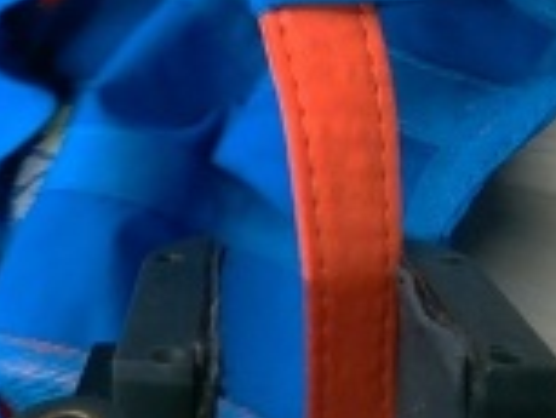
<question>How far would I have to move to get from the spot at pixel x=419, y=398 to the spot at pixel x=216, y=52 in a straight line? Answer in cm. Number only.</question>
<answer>9.6</answer>
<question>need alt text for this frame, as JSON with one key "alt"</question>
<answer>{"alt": "Close-up of an orange stitched strap over blue fabric, between two dark gripper jaws"}</answer>
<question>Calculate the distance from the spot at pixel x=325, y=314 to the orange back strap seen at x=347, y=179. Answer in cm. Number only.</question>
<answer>1.6</answer>
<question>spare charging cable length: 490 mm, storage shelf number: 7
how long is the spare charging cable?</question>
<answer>The spare charging cable is 490 mm long.</answer>
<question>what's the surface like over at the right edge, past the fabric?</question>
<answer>It's a plain, pale greyish surface.</answer>
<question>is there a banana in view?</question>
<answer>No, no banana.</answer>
